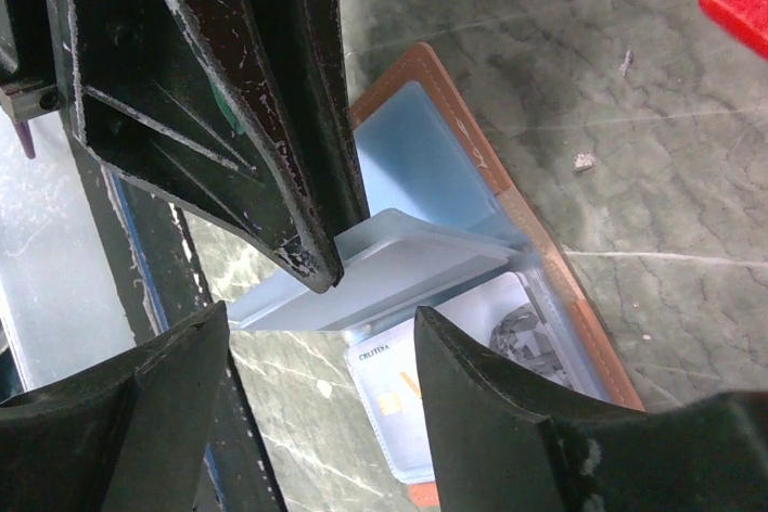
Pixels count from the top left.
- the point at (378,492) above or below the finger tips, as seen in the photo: Below.
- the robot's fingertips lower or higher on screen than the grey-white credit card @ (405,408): Higher.
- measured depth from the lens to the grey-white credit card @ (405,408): 19 cm.
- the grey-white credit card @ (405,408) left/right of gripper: Right.
